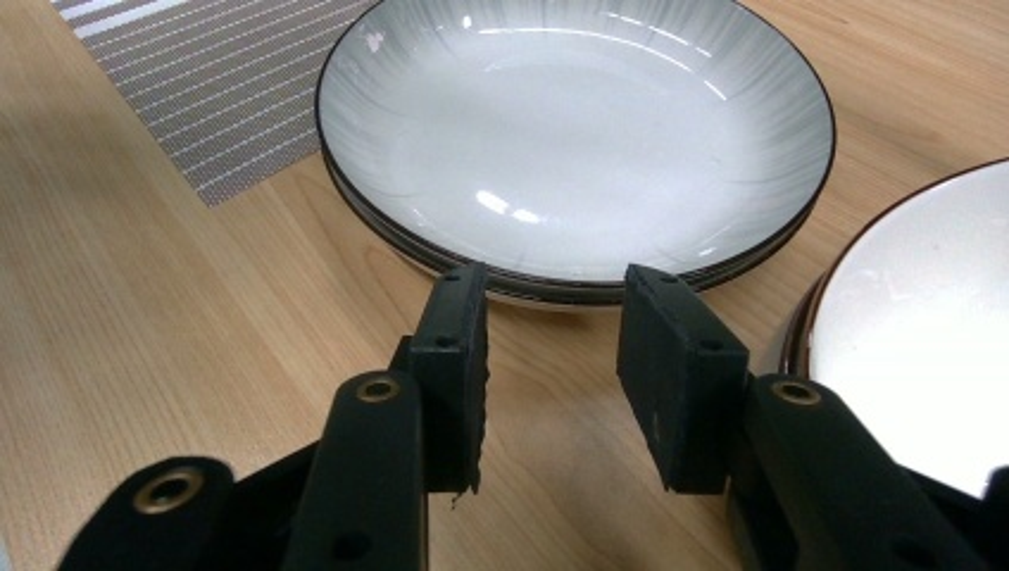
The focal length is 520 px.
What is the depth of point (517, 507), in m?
0.140
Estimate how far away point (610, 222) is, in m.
0.187
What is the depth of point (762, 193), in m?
0.174
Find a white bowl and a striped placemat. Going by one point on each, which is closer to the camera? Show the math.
White bowl: at (565, 139), depth ≈ 20.9 cm
Striped placemat: at (212, 65), depth ≈ 25.0 cm
Compare the depths: 20.9 < 25.0
Answer: white bowl
